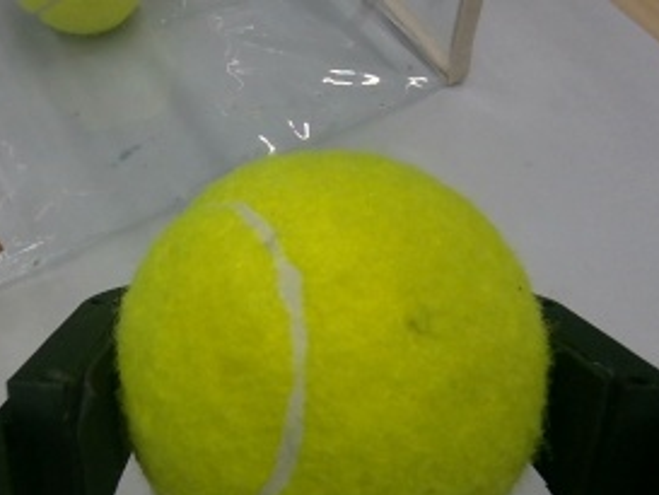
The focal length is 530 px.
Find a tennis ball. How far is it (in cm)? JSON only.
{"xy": [331, 334], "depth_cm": 6.1}
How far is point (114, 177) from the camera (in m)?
0.231
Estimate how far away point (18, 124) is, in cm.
24.4
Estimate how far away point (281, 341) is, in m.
0.061
